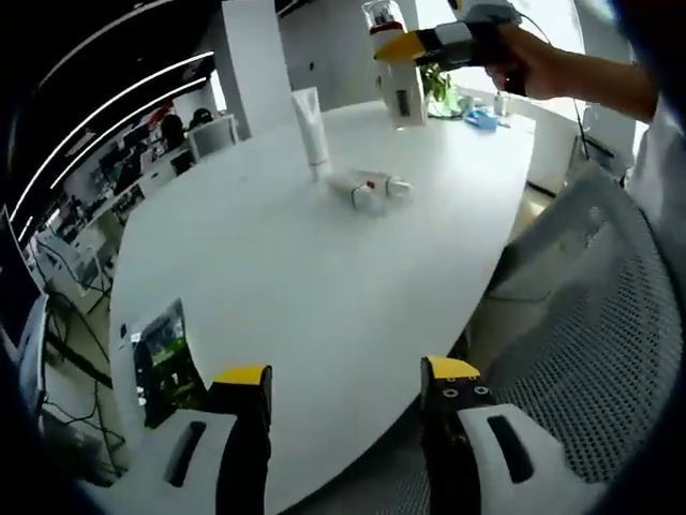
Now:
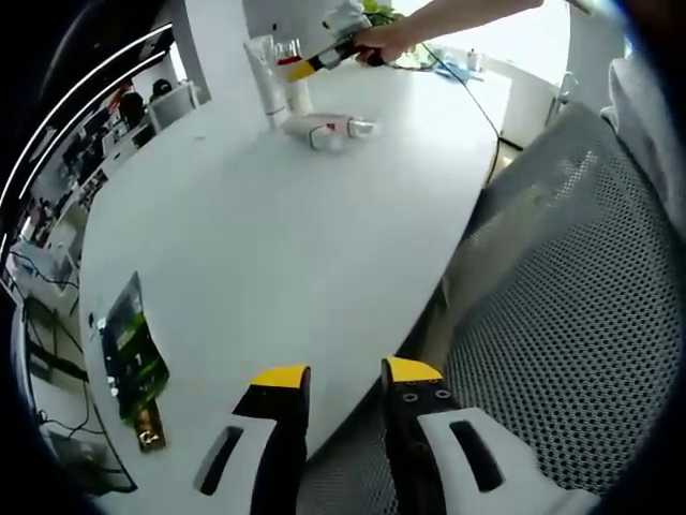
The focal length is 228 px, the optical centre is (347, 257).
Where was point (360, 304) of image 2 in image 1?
[393, 355]
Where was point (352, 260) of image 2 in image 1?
[388, 316]
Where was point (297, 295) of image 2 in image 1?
[338, 344]
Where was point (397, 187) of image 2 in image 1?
[430, 249]
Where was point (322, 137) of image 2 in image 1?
[363, 196]
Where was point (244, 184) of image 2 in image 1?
[290, 234]
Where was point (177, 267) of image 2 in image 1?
[222, 304]
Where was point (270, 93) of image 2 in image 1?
[314, 144]
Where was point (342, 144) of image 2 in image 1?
[382, 204]
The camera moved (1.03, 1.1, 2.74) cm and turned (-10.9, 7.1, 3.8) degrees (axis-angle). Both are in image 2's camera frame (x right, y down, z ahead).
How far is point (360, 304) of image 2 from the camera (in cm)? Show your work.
Same point in image 1: (393, 355)
Lens distortion: too large to triangulate
Estimated depth: about 16.3 cm
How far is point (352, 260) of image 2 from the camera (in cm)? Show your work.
Same point in image 1: (388, 316)
Lens distortion: small
Without the rotation = (388, 316) rotated by (10.9, -7.1, -3.8) degrees = (361, 269)
Shift in x = 361 - 352 = 9 px, too small to triangulate
Estimated depth: about 18.5 cm
